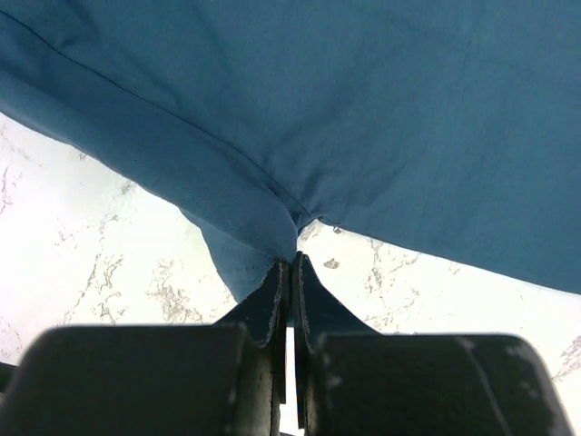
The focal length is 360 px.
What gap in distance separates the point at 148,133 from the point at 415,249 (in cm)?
19.1

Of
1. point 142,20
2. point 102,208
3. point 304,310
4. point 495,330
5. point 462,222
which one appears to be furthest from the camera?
point 495,330

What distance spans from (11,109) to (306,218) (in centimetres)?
17.4

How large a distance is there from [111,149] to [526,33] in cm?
27.1

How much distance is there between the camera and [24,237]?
0.22 m

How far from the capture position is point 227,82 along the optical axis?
0.713 feet

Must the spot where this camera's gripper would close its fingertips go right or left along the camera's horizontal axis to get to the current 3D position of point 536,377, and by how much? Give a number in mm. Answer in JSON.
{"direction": "right", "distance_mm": 23}

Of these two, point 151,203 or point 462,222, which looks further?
point 462,222

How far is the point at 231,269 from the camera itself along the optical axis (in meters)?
0.22

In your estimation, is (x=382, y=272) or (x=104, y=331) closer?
(x=104, y=331)

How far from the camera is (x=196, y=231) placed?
0.769ft

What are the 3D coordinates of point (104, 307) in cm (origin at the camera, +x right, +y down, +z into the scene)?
(-12.8, 5.9, 23.7)

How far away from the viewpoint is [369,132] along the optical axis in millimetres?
234

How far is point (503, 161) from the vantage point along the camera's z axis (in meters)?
0.25

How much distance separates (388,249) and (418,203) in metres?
0.04

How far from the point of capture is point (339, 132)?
23.1 cm

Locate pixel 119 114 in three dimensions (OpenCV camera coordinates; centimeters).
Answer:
(-9.9, -5.9, 19.9)

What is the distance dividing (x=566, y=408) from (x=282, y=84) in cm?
35.7

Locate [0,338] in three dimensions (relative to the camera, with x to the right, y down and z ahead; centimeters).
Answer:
(-19.4, 7.8, 23.2)

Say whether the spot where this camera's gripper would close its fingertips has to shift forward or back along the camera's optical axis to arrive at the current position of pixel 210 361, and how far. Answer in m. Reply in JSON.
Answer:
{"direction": "back", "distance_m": 0.117}

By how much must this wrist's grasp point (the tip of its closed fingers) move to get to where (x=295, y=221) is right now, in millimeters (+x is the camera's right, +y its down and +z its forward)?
(2, -17, 82)

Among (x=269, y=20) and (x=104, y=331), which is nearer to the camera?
(x=104, y=331)

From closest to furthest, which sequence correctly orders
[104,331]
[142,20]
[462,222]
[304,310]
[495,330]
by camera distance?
[104,331] < [304,310] < [142,20] < [462,222] < [495,330]

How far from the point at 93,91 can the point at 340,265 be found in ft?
0.62

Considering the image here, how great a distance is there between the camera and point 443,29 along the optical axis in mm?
228

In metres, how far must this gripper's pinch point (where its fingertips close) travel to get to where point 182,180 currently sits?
0.09

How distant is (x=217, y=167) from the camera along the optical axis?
0.21 m
